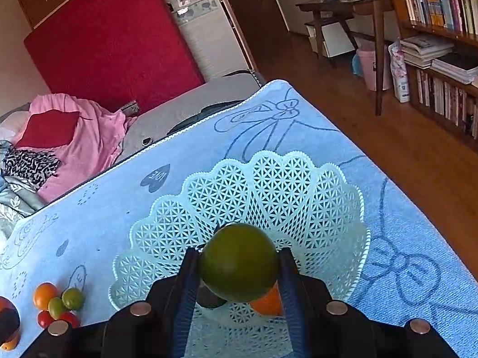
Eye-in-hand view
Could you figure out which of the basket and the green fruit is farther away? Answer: basket
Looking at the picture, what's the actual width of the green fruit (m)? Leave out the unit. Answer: 0.033
